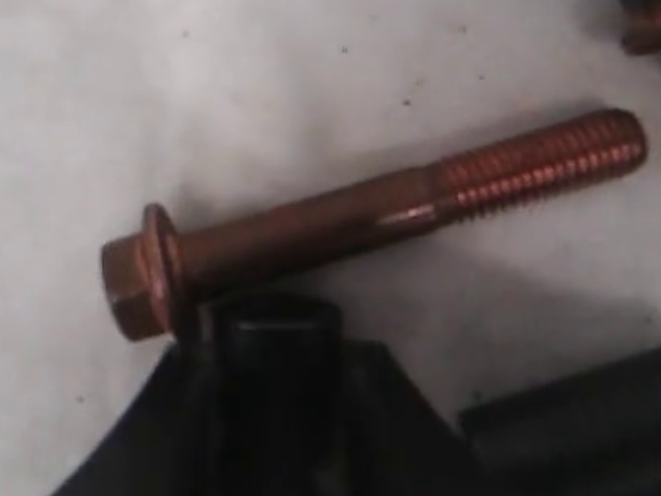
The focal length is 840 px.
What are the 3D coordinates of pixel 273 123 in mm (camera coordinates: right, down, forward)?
(-8, -18, 122)

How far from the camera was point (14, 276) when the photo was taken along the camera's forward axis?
126 millimetres

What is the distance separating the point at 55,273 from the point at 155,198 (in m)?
0.02

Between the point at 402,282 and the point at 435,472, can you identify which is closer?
the point at 435,472

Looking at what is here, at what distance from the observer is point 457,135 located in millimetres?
123

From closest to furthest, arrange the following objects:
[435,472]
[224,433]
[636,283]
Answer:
1. [435,472]
2. [224,433]
3. [636,283]

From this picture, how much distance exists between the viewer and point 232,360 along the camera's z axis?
104 mm

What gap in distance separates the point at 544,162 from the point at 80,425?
78 mm

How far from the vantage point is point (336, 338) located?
0.11 metres

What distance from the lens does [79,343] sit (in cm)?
12.7

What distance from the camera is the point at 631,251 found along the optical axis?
12.6 cm

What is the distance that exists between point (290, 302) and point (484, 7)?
5.1 centimetres

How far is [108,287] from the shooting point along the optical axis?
0.351 feet

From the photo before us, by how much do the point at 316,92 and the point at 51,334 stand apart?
0.05 m

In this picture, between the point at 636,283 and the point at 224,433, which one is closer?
the point at 224,433

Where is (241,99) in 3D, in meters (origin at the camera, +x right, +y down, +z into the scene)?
(-0.013, -0.022, 0.122)

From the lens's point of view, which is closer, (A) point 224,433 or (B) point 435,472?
(B) point 435,472

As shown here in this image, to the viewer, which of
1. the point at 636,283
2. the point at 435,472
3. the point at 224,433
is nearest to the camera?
the point at 435,472

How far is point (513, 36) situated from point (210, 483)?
2.89 inches

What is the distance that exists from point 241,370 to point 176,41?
0.05m

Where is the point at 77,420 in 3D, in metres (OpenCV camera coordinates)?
(-0.038, 0.026, 0.129)

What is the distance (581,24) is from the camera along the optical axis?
120 millimetres

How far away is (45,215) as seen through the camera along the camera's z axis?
4.89 inches
